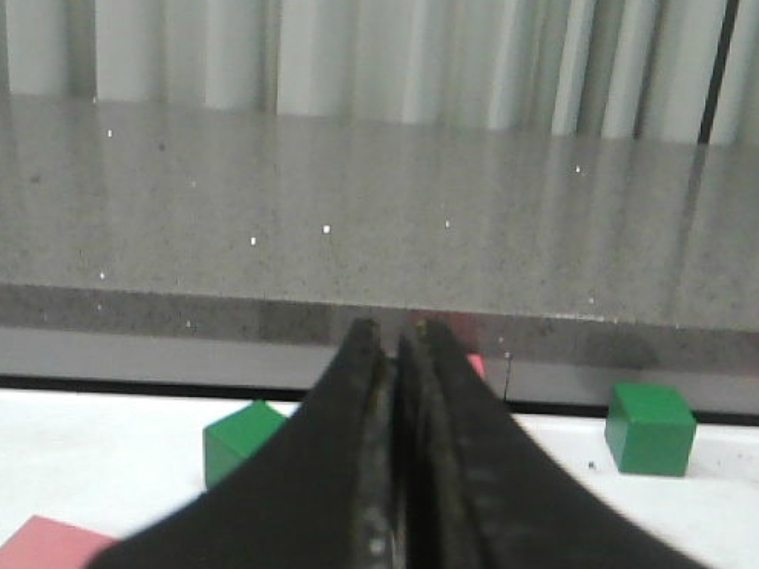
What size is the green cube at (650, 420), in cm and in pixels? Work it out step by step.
Real span: about 6.4 cm
Endpoints: (645, 472), (654, 385)
Span in pixels = sqrt((654 - 645)^2 + (472 - 385)^2) = 87 px
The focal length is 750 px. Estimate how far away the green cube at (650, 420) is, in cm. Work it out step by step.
Distance from the camera = focal length * real span / span in pixels = 750 * 6.4 / 87 = 55.2 cm
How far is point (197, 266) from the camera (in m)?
0.625
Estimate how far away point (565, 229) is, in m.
0.772
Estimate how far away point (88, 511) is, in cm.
48.9
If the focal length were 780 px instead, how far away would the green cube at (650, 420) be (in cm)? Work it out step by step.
Distance from the camera = focal length * real span / span in pixels = 780 * 6.4 / 87 = 57.4 cm
